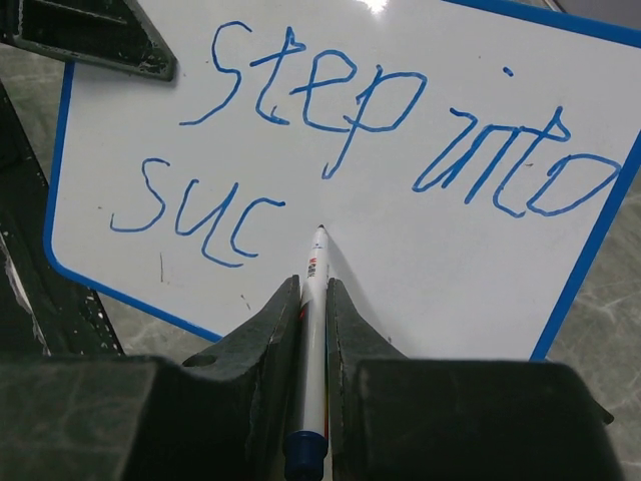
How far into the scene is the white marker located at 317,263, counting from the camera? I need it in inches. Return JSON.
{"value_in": 6.5}
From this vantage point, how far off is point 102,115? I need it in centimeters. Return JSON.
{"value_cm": 22.8}
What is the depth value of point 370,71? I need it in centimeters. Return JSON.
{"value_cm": 18.9}
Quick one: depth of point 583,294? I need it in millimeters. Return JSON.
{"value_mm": 475}
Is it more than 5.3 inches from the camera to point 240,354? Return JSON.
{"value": false}
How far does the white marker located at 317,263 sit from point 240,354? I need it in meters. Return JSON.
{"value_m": 0.087}
